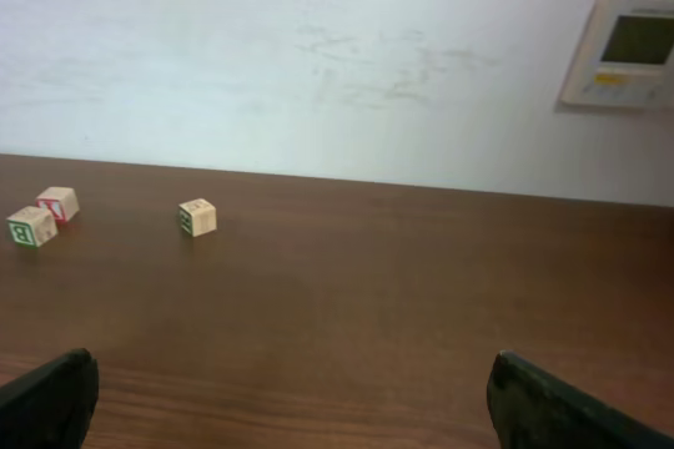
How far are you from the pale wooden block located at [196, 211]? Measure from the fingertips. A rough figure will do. I estimate 38 cm.
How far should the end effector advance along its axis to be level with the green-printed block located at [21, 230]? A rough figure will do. Estimated 30 cm.
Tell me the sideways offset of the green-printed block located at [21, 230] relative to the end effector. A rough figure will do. I'd say 28 cm left.
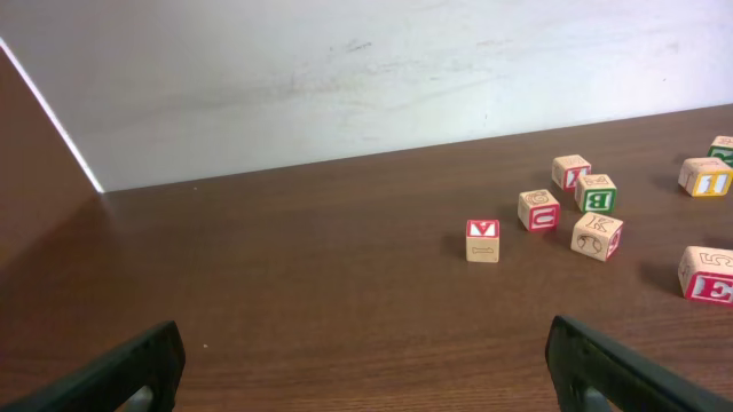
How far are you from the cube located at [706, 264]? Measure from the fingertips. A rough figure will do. I estimate 32 cm.
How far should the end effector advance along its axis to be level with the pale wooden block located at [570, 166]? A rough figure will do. Estimated 34 cm.
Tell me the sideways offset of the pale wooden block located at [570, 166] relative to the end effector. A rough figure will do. I'd say 24 cm right.
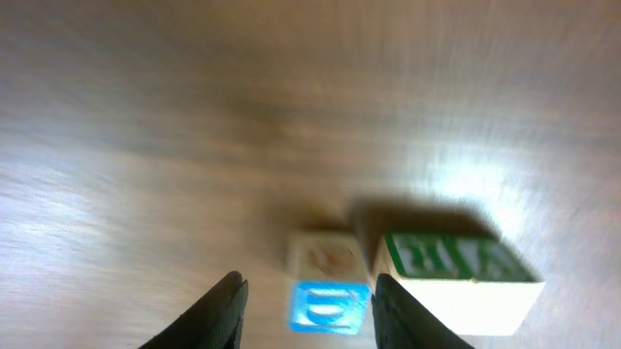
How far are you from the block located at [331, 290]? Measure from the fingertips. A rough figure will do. I estimate 2 cm.
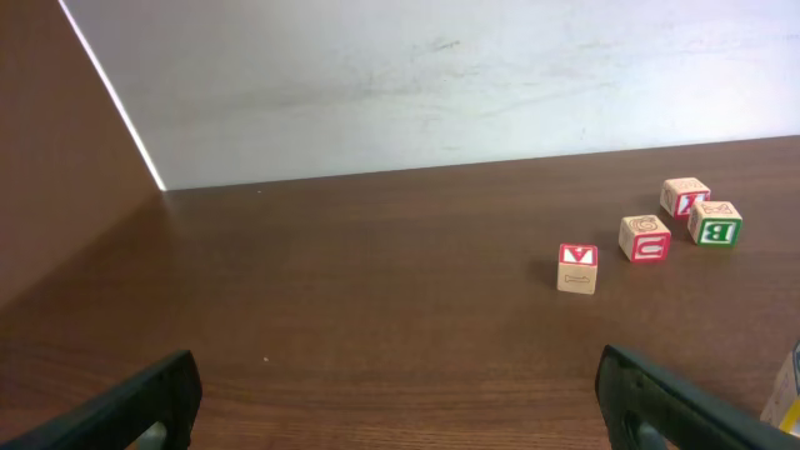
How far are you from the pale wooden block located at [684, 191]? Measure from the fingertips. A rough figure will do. I estimate 43 cm.
